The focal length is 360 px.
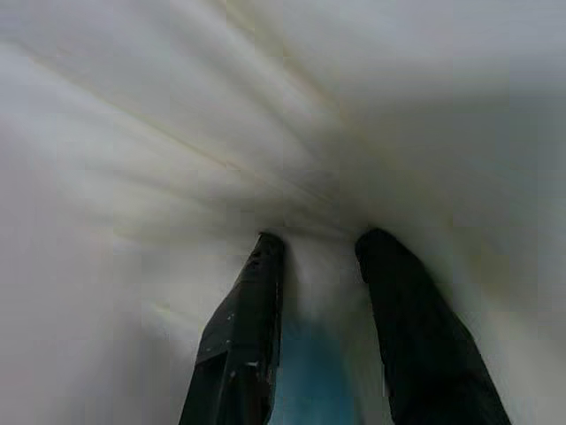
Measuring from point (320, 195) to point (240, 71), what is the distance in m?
0.034

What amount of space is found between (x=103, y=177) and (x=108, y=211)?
10 millimetres

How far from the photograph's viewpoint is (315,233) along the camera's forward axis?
0.095 metres

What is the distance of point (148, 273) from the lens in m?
0.109

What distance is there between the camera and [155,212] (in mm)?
104

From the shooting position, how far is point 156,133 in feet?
0.309

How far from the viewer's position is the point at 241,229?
0.101m

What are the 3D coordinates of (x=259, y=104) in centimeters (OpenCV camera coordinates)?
(-0.6, -2.4, 8.0)

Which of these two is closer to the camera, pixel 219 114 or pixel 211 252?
pixel 219 114

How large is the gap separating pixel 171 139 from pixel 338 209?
0.047 meters

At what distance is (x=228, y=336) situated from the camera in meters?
0.065

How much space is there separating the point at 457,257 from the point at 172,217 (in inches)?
2.93

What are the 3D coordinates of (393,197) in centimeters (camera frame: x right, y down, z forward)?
(2.6, -0.4, 8.7)

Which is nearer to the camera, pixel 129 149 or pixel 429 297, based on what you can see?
pixel 429 297

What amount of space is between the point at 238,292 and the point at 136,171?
48 mm

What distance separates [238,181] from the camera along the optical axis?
9.3cm

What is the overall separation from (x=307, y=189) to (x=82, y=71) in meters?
0.062

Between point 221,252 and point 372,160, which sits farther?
point 221,252

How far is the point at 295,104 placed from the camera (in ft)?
0.258

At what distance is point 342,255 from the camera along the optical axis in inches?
3.67

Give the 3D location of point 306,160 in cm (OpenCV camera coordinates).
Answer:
(0.5, -1.2, 8.5)
